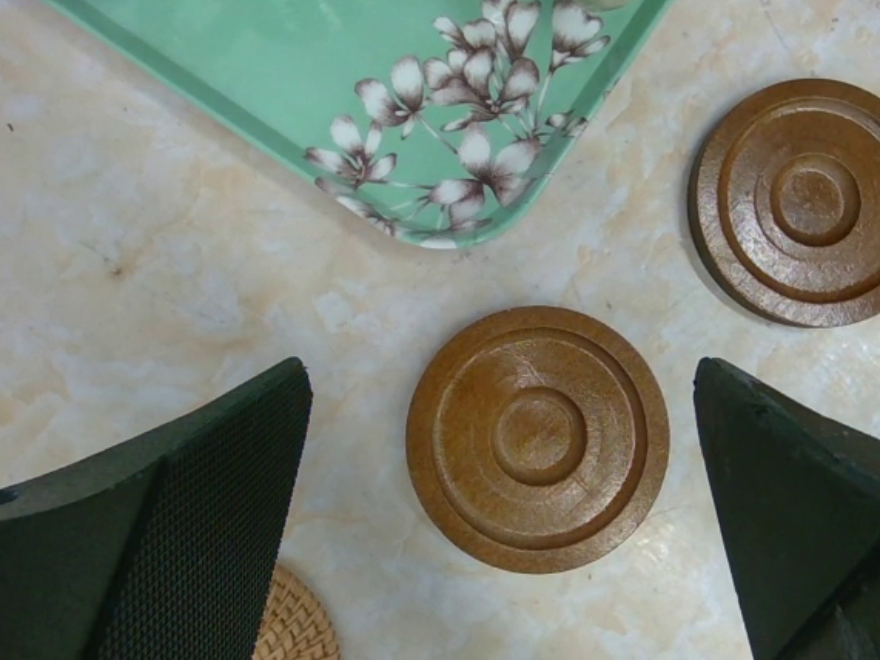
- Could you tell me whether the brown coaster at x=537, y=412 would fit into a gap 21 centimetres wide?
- Yep
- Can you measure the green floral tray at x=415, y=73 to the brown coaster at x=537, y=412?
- Approximately 15.6 centimetres
